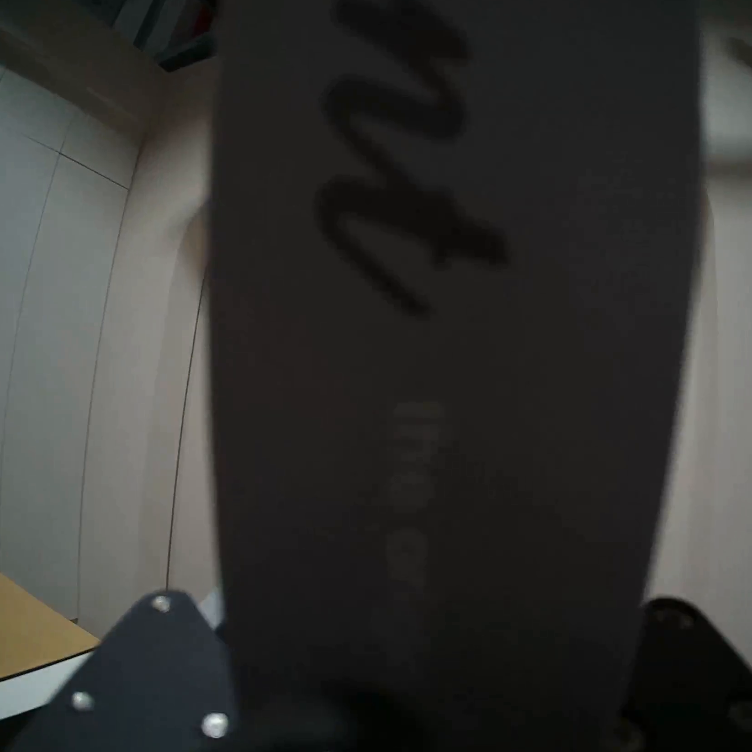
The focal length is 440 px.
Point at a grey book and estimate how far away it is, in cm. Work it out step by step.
Location: (459, 329)
Endpoints: (210, 394), (677, 405)
Span in the image = √((677 - 210)² + (405 - 394)²) = 467 px
Actual span ≈ 5.7 cm
Distance = focal length · actual span / span in the image = 440 · 5.7 / 467 = 5.4 cm
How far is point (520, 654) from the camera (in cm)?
5.4
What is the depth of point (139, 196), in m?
2.006
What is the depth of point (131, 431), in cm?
187.6
